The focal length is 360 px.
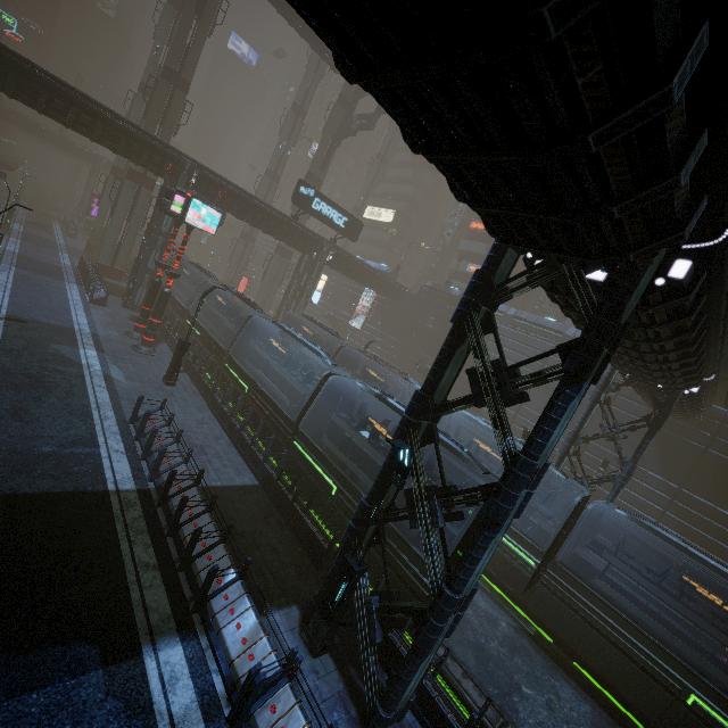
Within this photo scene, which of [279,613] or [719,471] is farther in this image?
[719,471]

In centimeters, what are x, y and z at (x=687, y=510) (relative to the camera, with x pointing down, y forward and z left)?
(982, 2445, -2174)

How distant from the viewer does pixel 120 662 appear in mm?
6824

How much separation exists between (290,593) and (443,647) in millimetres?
5098

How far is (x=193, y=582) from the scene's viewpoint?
881 cm

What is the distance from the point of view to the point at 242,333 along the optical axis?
21.2 metres

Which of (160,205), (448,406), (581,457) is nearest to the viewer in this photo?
(448,406)

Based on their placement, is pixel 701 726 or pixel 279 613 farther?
pixel 701 726

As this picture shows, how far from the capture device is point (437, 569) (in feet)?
23.8

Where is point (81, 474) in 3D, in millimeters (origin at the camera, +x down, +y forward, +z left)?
(3244, 10648, 8269)

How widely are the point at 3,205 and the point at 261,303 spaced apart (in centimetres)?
3592

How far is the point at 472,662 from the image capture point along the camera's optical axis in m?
12.0

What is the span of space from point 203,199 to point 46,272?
17148mm

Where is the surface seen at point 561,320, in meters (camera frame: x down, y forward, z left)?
(-5.32, 44.25, -23.99)

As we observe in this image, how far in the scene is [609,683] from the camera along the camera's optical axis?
42.5ft

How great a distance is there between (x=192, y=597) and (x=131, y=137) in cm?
2769

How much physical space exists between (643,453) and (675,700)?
8615mm

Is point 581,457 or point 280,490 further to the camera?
point 581,457

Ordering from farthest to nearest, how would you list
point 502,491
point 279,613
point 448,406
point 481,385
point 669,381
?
1. point 669,381
2. point 279,613
3. point 448,406
4. point 481,385
5. point 502,491

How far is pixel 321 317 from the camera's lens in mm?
55594

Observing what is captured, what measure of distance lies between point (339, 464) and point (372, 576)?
4022mm

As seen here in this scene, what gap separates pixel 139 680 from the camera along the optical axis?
6695 mm

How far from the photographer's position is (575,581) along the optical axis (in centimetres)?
1355
